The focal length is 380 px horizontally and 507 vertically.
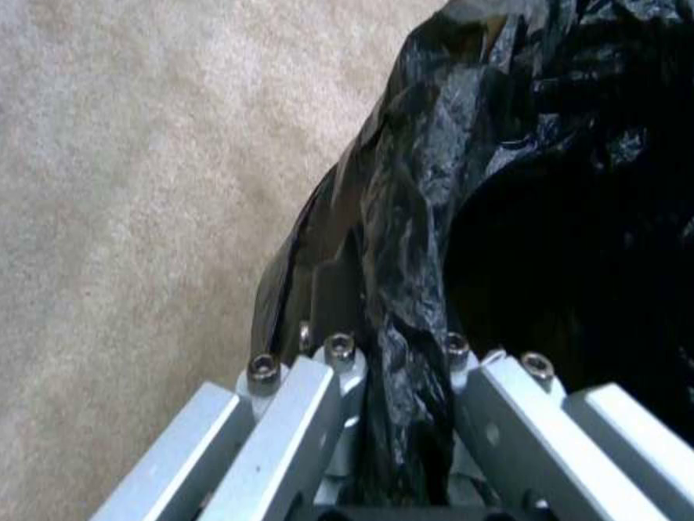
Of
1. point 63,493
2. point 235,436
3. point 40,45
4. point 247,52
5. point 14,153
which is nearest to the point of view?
point 235,436

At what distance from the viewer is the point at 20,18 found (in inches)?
12.89

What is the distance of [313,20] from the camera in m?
0.58

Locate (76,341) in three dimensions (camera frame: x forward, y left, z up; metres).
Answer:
(0.280, 0.203, -0.046)

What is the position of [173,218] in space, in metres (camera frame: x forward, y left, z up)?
(0.354, 0.163, 0.030)

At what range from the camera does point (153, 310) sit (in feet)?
1.05

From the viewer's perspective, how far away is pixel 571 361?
0.750 ft

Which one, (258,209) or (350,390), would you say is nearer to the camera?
(350,390)

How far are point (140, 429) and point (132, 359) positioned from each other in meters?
0.04

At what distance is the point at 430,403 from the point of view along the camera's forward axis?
0.08 metres

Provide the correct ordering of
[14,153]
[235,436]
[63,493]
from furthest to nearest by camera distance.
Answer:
1. [14,153]
2. [63,493]
3. [235,436]

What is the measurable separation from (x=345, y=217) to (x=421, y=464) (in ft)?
0.20

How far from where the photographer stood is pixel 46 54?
0.33 metres

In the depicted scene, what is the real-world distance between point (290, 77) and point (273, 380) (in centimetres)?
47.1

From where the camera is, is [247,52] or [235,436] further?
[247,52]

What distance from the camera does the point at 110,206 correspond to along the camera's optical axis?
1.063 feet

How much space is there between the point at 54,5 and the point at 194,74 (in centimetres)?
13.0

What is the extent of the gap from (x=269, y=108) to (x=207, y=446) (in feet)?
1.44

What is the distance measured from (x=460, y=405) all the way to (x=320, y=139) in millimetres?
449

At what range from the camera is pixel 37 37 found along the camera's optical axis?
13.01 inches

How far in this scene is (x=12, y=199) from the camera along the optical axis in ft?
0.93

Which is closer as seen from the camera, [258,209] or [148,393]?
[148,393]

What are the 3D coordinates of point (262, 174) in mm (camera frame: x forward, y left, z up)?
(430, 96, 73)
